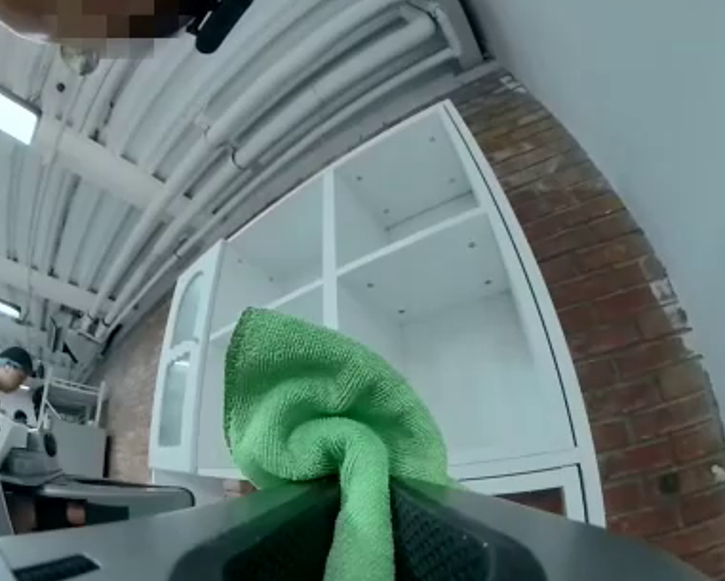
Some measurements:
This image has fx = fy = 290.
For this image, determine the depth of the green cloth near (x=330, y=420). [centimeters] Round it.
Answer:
10 cm
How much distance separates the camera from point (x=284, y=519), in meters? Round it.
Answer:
0.06 m
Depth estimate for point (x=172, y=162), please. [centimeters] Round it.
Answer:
162 cm
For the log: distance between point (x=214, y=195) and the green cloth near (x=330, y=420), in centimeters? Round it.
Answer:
162 cm
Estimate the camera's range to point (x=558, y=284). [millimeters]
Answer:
574 mm
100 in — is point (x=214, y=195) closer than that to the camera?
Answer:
yes
